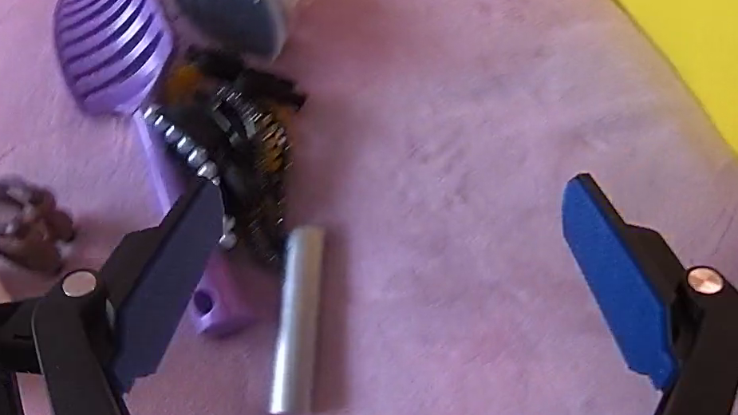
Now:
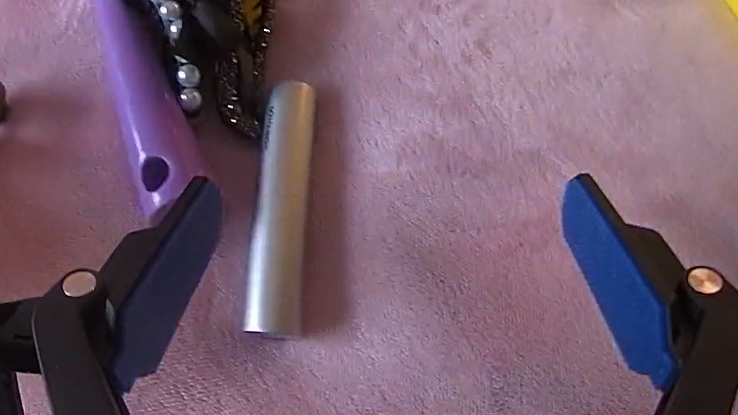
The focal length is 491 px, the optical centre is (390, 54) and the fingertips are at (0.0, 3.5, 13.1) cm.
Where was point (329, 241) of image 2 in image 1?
[333, 350]
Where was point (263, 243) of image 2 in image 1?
[284, 349]
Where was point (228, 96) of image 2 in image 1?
[256, 236]
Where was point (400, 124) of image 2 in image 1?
[389, 260]
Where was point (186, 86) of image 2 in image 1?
[224, 231]
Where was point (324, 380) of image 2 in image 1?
out of view
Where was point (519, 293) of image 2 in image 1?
[473, 390]
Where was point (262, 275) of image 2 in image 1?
[283, 372]
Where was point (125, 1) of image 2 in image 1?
[169, 153]
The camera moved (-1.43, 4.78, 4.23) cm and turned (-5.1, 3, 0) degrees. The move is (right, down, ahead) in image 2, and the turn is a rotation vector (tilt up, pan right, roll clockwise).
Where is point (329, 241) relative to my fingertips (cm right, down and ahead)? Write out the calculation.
Match in image 1: (333, 350)
Lens distortion: too large to triangulate
Estimated depth ~ 13.9 cm
Right of the camera ~ -1.9 cm
Down from the camera ~ 5.6 cm
From the fingertips = (right, down, depth) - fingertips = (-1.9, 5.6, 13.9) - (0.0, 3.5, 13.1) = (-1.9, 2.1, 0.8) cm
Between the fingers? no
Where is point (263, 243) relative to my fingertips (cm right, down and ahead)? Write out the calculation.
Match in image 1: (284, 349)
Lens distortion: too large to triangulate
Estimated depth ~ 12.8 cm
Right of the camera ~ -3.6 cm
Down from the camera ~ 5.3 cm
From the fingertips = (right, down, depth) - fingertips = (-3.6, 5.3, 12.8) - (0.0, 3.5, 13.1) = (-3.6, 1.8, -0.3) cm
Between the fingers? maybe
